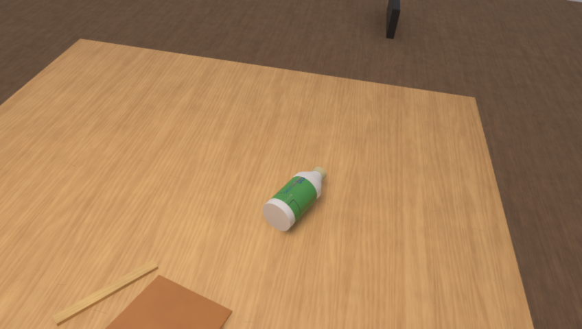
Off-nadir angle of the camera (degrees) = 48
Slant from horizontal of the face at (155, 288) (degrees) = 10
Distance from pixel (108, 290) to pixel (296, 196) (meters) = 0.341
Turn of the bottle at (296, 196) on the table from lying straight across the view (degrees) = 55
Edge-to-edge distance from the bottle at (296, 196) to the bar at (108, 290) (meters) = 0.202
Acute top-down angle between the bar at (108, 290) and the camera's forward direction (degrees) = 46
